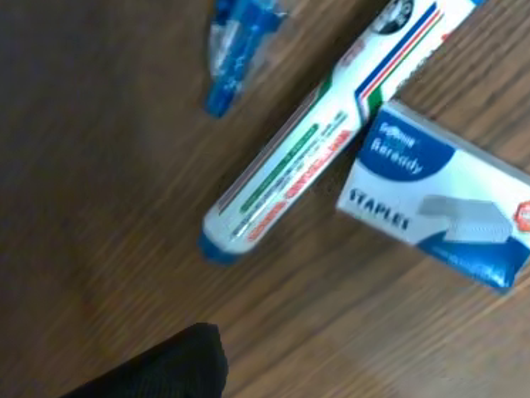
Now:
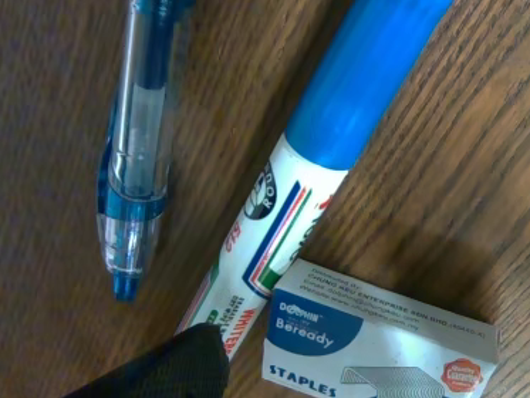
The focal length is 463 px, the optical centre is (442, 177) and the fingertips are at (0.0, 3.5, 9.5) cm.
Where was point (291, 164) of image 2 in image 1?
out of view
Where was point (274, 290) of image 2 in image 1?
[379, 112]
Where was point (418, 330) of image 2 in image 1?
[502, 168]
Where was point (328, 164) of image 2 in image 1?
out of view
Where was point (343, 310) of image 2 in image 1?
[438, 139]
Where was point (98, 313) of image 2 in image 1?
[173, 134]
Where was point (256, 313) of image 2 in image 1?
[351, 136]
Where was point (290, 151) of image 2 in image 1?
out of view
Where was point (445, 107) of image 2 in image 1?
out of view
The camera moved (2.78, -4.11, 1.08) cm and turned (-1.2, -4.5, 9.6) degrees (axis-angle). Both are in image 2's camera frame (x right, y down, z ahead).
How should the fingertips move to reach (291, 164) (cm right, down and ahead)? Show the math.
In image 1: out of view, so can't triangulate
Depth ≈ 8.8 cm
Right of the camera = (x - centre x) × depth / focal length = (291 - 442) × 8.8 / 463 = -2.9 cm
Down from the camera = (y - centre y) × depth / focal length = (164 - 177) × 8.8 / 463 = -0.2 cm
From the fingertips = (right, down, depth) - fingertips = (-2.9, -0.2, 8.8) - (0.0, 3.5, 9.5) = (-2.9, -3.7, -0.7) cm
If I closed now, would that point be between the fingertips? no
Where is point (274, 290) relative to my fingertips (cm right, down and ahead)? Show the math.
In image 1: (379, 112)
Lens distortion: small
Without the rotation = (379, 112) rotated by (1.2, 4.5, -9.6) degrees = (405, 111)
Parallax in y = 111 - 290 = -179 px
Pixels from centre = 111 - 177 = -66 px
Depth = (focal length × move down - pixels from centre × move ahead) / parallax = (463 × (-4.11) - (-66) × 1.08) / (-179) = (-1902.93 - (-71.28)) / (-179) = -1831.65 / (-179) = 10.2 cm
Right of the camera = (x - centre x) × depth / focal length = (274 - 442) × 10.2 / 463 = -3.7 cm
Down from the camera = (y - centre y) × depth / focal length = (290 - 177) × 10.2 / 463 = 2.5 cm
From the fingertips = (right, down, depth) - fingertips = (-3.7, 2.5, 10.2) - (0.0, 3.5, 9.5) = (-3.7, -1.0, 0.7) cm
If I closed now, would that point be between the fingertips? maybe
